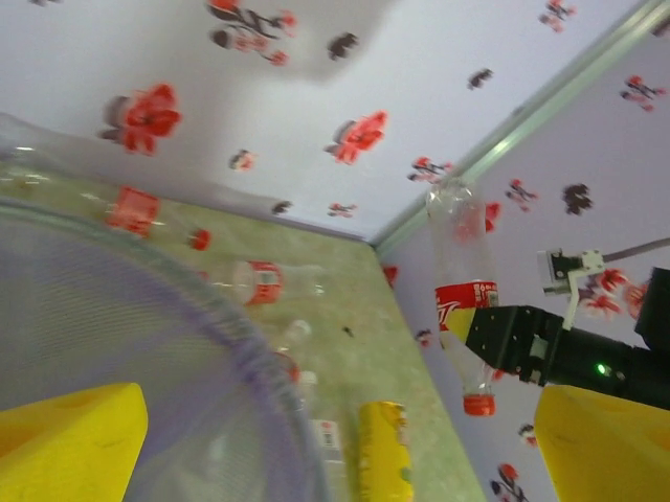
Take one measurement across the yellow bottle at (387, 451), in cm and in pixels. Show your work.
True span ≈ 6.6 cm
Edge pixels: (359, 451), (408, 451)
Span in the image = 408 - 359 = 49 px
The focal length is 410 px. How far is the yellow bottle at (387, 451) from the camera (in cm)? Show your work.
Depth = focal length × true span / span in the image = 410 × 6.6 / 49 = 55.2 cm
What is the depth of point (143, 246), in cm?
21.3
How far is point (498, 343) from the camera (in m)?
0.360
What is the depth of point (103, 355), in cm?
22.3
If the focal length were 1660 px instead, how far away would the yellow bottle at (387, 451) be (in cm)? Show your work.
Depth = focal length × true span / span in the image = 1660 × 6.6 / 49 = 223.6 cm
